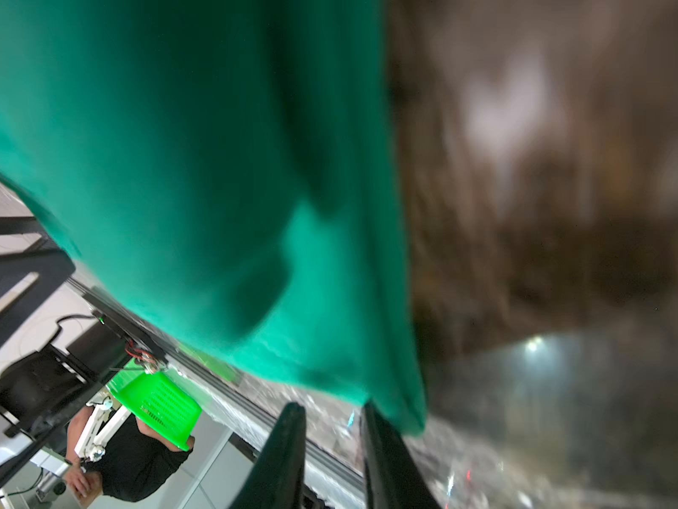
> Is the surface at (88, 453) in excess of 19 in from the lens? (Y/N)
Y
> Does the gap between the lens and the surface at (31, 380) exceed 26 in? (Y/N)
N
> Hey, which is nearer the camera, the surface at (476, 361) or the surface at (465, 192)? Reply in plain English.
From the camera's viewpoint, the closer of the surface at (476, 361) and the surface at (465, 192) is the surface at (465, 192).
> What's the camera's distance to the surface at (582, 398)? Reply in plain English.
The range from the camera to the surface at (582, 398) is 2.1 in.
